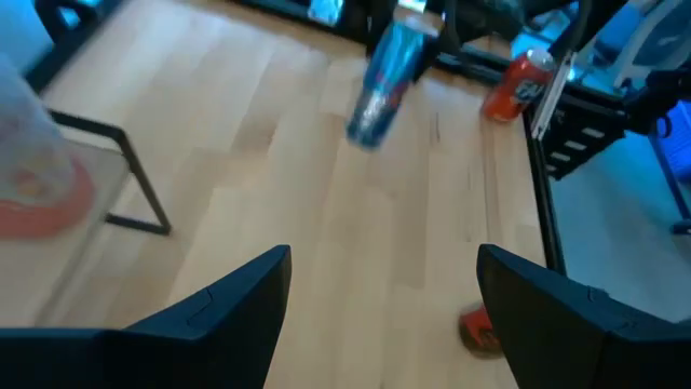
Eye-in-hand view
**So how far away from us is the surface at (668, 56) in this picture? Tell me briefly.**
The camera is separated from the surface at (668, 56) by 158.3 centimeters.

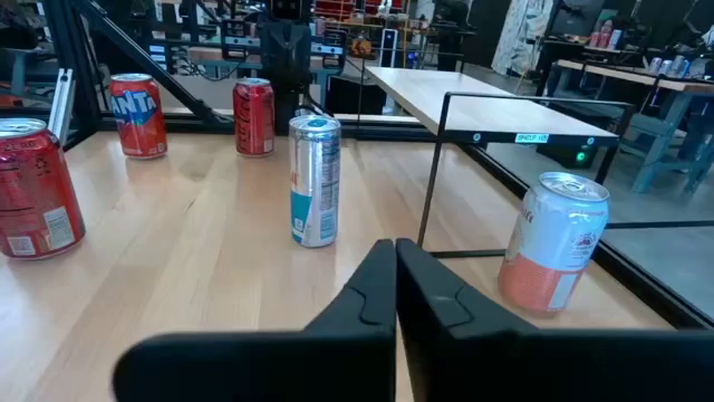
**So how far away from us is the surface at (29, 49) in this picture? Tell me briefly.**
The camera is separated from the surface at (29, 49) by 225.1 centimeters.

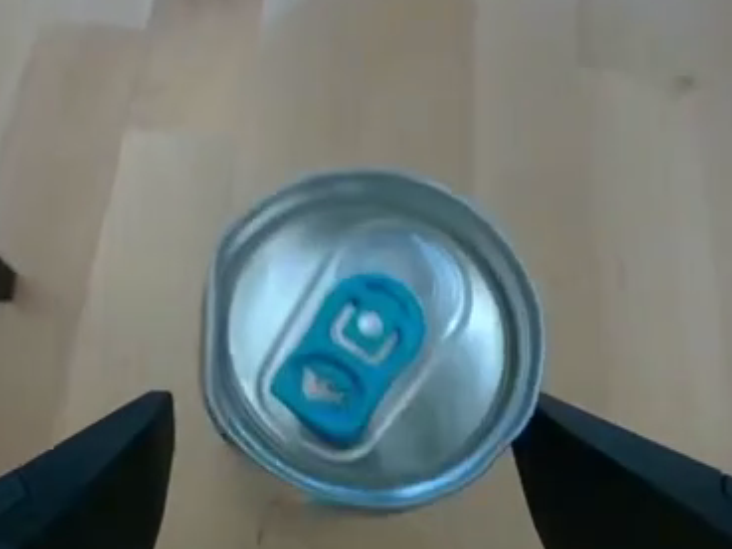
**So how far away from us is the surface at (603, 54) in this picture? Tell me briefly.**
The camera is separated from the surface at (603, 54) by 29.7 centimeters.

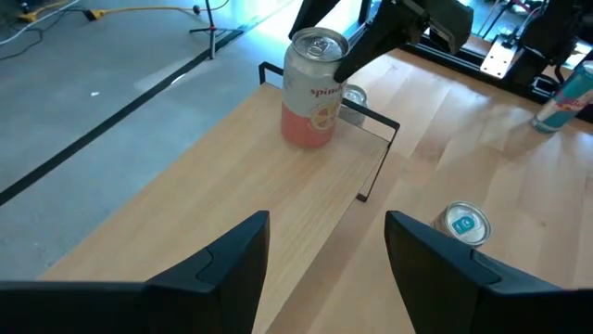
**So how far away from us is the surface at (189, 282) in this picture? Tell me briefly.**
The camera is separated from the surface at (189, 282) by 5.8 centimeters.

